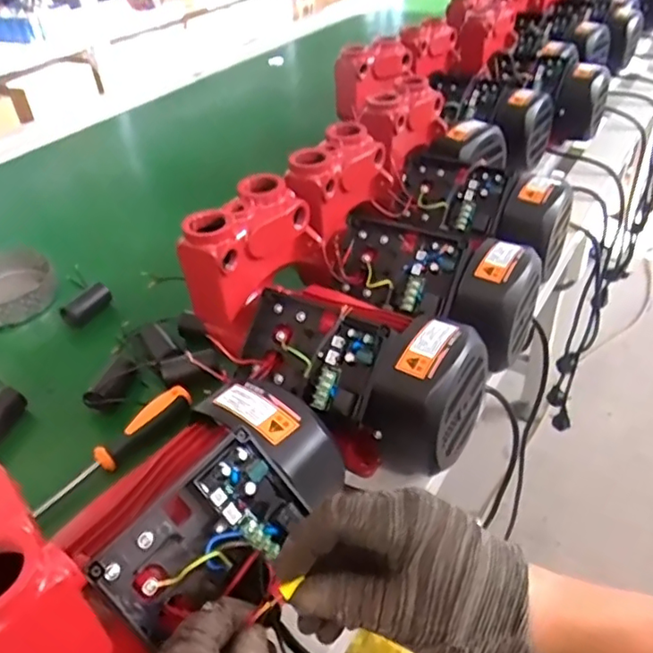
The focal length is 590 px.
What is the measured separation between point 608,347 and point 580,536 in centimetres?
57.5

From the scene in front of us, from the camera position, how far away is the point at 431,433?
0.460 m

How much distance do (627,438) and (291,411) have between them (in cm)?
123.2

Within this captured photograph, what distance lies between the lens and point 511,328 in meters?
0.553

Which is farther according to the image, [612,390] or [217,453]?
[612,390]

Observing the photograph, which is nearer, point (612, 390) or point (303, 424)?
point (303, 424)

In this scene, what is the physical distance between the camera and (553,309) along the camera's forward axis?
1320 mm

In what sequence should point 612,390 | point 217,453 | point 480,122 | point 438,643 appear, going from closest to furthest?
point 438,643, point 217,453, point 480,122, point 612,390

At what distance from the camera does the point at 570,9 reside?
1.314 meters

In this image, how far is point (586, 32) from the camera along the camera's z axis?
1186 millimetres

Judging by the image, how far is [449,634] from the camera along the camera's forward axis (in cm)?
30.3

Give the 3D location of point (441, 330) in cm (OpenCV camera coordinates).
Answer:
(9.3, 0.3, 48.0)

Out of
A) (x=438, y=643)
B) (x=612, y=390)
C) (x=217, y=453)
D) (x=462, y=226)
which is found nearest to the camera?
(x=438, y=643)

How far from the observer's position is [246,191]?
50.9 centimetres

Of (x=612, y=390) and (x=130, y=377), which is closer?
(x=130, y=377)

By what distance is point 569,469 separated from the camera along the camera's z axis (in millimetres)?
1304

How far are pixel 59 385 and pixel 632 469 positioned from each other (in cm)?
120.5

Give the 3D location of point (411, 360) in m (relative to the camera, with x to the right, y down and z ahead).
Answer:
(0.066, 0.027, 0.457)

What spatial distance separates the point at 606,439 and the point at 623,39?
0.876 meters

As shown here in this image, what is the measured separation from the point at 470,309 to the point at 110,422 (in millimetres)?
380

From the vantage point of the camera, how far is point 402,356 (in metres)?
0.459

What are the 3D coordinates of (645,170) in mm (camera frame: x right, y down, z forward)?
(792, -388, 1471)

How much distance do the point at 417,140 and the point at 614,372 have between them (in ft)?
3.362
